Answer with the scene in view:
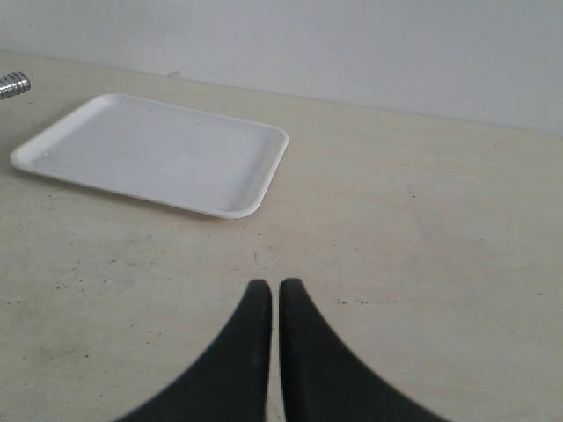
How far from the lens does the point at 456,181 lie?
52.1 centimetres

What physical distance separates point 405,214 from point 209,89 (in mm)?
366

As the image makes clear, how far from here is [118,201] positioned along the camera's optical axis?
16.51 inches

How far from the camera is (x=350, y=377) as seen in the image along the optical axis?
70mm

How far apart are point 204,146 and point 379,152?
222mm

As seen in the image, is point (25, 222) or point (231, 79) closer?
point (25, 222)

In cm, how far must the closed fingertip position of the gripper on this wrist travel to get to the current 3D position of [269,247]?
27.1

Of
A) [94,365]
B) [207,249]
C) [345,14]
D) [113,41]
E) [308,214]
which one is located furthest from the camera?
[113,41]

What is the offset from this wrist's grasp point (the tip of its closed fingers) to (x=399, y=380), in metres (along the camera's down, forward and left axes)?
(0.097, 0.178, -0.082)

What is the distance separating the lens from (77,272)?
0.344 metres

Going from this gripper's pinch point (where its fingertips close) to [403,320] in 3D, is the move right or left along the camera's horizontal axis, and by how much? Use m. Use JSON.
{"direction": "right", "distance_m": 0.097}

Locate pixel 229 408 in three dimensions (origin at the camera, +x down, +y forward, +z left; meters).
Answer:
(0.030, 0.061, 0.007)

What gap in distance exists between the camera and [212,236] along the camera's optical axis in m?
0.395

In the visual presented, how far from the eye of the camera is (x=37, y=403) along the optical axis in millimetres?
259

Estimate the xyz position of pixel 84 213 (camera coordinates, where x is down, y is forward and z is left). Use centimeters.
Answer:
(2.0, 40.1, 17.9)

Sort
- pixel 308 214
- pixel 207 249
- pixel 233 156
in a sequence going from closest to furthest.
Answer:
pixel 207 249
pixel 308 214
pixel 233 156

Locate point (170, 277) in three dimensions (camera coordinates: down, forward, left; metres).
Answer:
(0.069, 0.349, 0.088)

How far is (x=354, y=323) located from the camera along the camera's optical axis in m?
0.333

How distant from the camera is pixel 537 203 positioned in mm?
501

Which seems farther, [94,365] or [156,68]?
[156,68]

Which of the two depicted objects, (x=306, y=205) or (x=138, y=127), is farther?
(x=138, y=127)

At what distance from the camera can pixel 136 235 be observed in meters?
0.385

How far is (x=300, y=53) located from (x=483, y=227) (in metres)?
0.353

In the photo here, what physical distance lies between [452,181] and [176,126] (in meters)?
0.347

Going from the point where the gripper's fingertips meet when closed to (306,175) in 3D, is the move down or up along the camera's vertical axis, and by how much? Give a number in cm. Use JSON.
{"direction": "up", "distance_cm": 5.0}

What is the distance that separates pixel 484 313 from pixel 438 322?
0.143 feet

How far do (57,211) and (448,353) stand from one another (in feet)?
1.149
